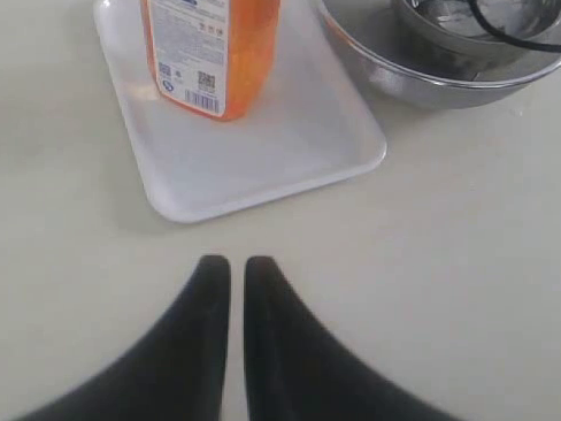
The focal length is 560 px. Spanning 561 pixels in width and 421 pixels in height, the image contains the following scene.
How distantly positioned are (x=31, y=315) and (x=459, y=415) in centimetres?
27.7

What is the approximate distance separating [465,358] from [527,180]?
15.9 centimetres

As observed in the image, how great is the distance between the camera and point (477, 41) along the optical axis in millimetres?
442

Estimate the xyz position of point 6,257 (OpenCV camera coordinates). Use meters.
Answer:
(-0.191, 0.032, 0.389)

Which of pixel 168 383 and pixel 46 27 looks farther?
pixel 46 27

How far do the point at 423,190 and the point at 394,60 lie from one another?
12.7 cm

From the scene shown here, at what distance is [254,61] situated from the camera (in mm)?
389

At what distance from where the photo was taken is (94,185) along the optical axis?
422 mm

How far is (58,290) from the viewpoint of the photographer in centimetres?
38.1

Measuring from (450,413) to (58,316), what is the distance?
0.835 feet

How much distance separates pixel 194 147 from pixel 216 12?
0.405ft

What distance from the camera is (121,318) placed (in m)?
0.376

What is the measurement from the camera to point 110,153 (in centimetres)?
43.6

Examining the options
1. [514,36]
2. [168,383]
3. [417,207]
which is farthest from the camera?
[514,36]

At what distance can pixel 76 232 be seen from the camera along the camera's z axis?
1.319 ft

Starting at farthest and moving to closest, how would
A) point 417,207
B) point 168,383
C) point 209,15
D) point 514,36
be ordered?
point 514,36, point 417,207, point 209,15, point 168,383

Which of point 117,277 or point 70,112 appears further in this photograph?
point 70,112

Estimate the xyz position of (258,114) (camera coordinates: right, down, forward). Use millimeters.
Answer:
(-18, -80, 464)

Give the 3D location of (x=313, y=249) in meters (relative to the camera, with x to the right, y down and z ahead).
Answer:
(0.023, 0.027, 0.413)

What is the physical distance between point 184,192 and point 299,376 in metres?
0.363

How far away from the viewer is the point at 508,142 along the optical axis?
477 millimetres

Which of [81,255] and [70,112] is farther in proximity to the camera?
[70,112]

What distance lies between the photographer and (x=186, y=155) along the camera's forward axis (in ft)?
1.440
